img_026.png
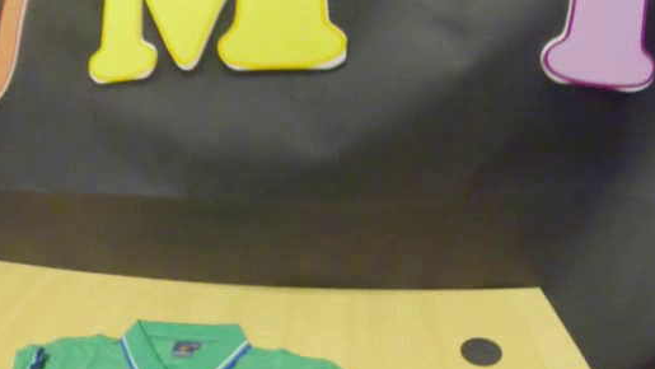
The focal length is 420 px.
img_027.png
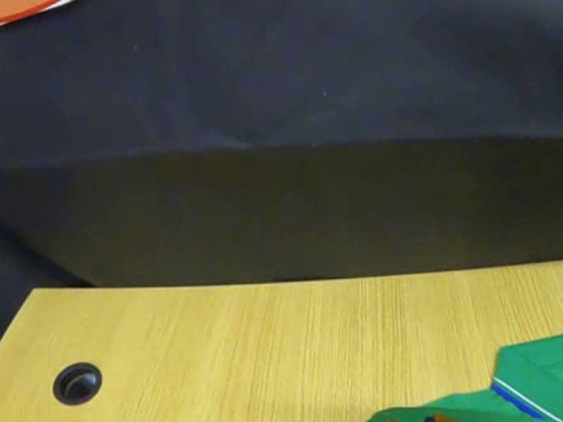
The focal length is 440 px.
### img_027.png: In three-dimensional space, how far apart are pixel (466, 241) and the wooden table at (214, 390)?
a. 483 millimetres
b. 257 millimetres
b

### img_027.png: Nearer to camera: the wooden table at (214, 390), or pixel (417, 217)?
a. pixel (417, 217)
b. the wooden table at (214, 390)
a

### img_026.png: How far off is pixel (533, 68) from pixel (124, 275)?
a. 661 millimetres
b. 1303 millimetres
a

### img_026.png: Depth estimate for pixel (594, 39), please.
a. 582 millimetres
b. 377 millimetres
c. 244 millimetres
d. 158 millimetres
b

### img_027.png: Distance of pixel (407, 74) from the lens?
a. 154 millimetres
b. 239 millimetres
b

